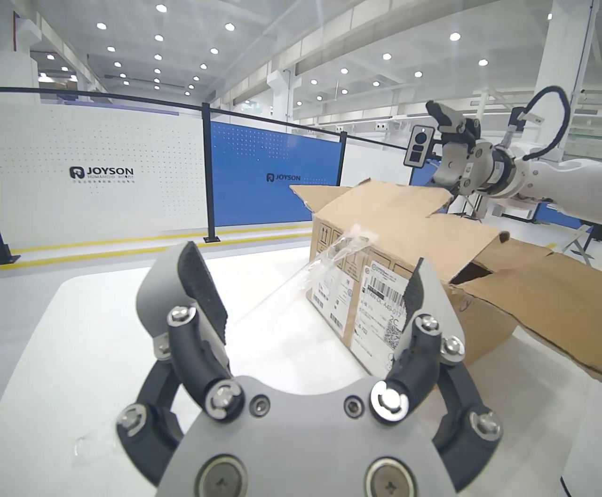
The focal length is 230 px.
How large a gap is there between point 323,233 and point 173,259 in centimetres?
27.1

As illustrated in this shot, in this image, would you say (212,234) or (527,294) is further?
(212,234)

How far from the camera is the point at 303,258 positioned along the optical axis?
1.924 feet

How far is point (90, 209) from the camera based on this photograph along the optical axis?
1.64m

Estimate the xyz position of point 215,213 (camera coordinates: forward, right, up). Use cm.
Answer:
(215.5, -87.2, 34.3)

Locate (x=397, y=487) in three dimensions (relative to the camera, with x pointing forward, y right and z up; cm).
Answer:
(4.3, 1.9, -4.9)

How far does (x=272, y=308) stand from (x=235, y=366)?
126 millimetres

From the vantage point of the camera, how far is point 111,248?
1.75 m

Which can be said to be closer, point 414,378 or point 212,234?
point 414,378

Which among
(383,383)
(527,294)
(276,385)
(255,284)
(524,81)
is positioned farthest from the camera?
(524,81)

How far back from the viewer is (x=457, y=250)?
0.687 ft

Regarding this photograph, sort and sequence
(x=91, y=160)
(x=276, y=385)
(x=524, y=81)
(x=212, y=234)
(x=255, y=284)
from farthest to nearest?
(x=524, y=81) → (x=212, y=234) → (x=91, y=160) → (x=255, y=284) → (x=276, y=385)

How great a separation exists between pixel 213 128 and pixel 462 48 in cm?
598.7

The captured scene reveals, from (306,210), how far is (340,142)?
2.963 feet

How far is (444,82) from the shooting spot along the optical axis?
5.41 metres

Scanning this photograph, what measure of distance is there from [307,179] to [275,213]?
1.774 feet

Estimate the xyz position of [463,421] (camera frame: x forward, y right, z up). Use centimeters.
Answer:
(6.0, 4.5, -5.0)

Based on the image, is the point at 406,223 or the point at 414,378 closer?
the point at 414,378

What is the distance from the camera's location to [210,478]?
0.04 meters

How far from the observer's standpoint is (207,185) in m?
2.01

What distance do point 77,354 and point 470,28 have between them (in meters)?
6.92

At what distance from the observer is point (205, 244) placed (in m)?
2.08

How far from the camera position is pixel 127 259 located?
166.7cm
